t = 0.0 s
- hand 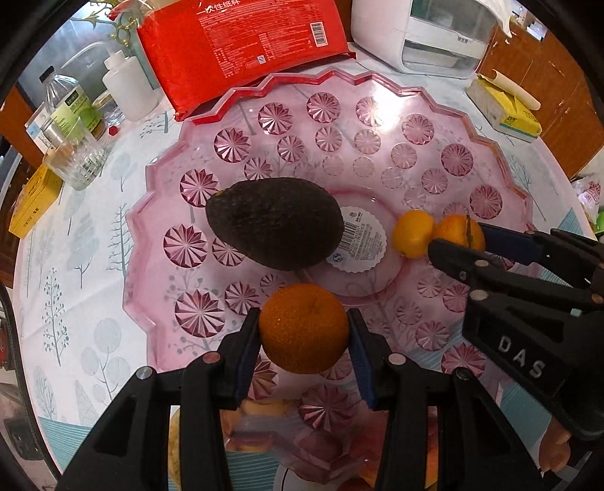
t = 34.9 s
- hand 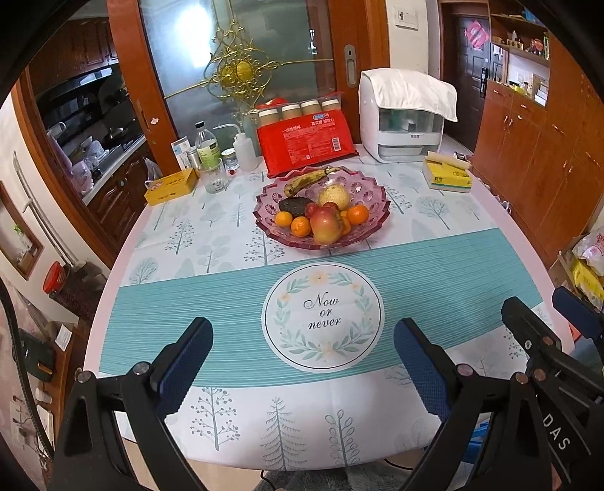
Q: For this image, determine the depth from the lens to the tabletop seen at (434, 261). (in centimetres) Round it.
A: Roughly 41 centimeters from the viewpoint.
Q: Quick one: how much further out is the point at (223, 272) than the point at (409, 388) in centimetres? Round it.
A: Around 18 centimeters deeper.
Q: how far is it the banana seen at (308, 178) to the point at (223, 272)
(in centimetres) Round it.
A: 28 centimeters or so.
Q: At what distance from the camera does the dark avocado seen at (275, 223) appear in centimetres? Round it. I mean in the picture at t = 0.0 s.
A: Depth: 11 centimeters.
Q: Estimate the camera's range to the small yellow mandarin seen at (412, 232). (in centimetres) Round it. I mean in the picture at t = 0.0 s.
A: 14 centimeters from the camera.
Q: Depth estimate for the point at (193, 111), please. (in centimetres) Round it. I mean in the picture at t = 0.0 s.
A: 23 centimeters.
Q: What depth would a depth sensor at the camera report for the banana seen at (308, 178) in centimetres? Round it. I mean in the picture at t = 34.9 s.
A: It's about 51 centimeters away.
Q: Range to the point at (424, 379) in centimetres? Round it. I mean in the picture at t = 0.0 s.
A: 6 centimeters from the camera.
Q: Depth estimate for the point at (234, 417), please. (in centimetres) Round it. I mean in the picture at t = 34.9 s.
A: Close to 27 centimeters.
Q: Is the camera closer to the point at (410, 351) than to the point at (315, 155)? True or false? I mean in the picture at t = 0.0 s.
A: True.
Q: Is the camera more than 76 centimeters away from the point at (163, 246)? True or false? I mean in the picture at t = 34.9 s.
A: False.
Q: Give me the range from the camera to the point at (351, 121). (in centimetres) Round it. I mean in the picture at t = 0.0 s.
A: Its depth is about 17 centimeters.
